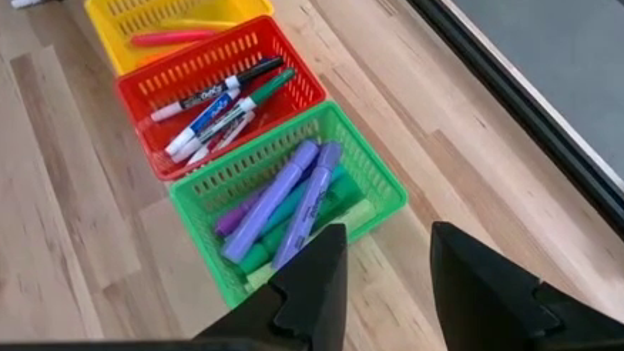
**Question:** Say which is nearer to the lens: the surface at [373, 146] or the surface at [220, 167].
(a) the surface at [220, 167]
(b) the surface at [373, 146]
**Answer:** a

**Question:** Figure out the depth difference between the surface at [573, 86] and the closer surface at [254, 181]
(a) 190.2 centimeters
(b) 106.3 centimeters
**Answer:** b

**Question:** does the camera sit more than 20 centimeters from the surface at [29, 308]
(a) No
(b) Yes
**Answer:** b

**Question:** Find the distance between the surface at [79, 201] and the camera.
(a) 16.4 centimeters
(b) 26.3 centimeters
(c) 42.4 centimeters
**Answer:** c

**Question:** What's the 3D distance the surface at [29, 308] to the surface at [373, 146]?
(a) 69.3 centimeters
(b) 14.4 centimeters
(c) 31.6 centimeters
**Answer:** c

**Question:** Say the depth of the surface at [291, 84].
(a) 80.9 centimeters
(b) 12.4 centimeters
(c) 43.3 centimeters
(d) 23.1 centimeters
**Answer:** c

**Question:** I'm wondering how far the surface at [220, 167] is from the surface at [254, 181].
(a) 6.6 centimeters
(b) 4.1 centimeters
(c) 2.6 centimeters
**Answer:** b

